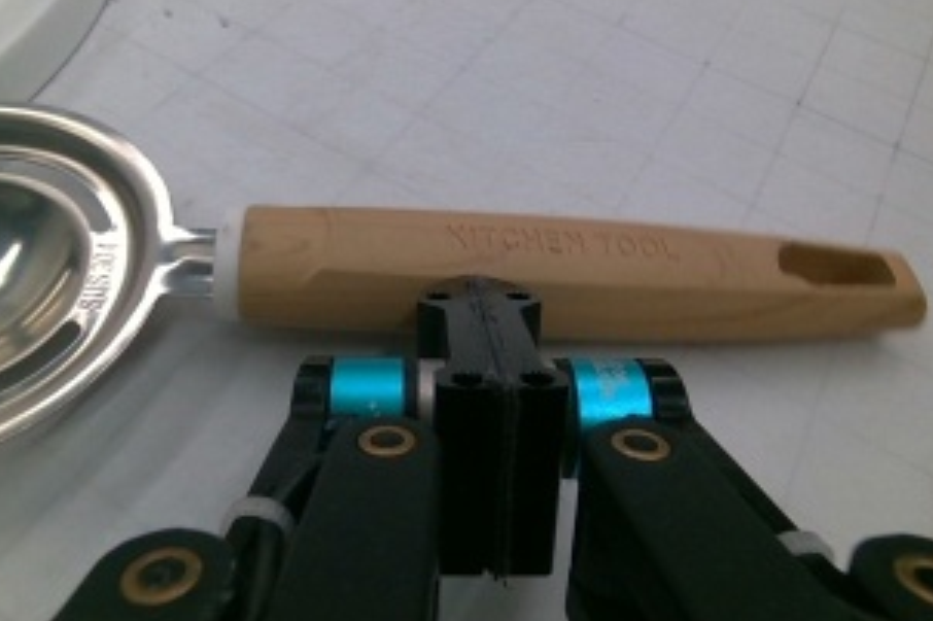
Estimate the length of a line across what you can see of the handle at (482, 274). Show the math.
Actual size ≈ 12.4 cm
Edge pixels: (217, 262), (924, 296)
Size in pixels = √((924 − 217)² + (296 − 262)²) = 708 px
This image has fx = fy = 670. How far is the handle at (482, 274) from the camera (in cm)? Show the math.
Depth = focal length × actual size ÷ size in pixels = 670 × 12.4 ÷ 708 = 11.7 cm
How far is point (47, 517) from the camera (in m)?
0.100
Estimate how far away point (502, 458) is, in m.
0.073
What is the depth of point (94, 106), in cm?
14.5
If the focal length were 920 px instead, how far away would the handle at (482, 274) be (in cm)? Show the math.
Depth = focal length × actual size ÷ size in pixels = 920 × 12.4 ÷ 708 = 16.1 cm
